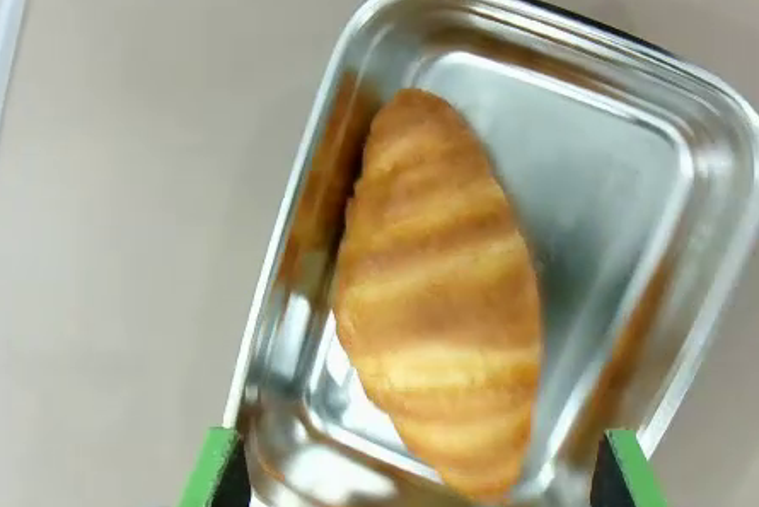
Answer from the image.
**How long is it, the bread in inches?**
5.0 inches

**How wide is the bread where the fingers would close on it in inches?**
2.7 inches

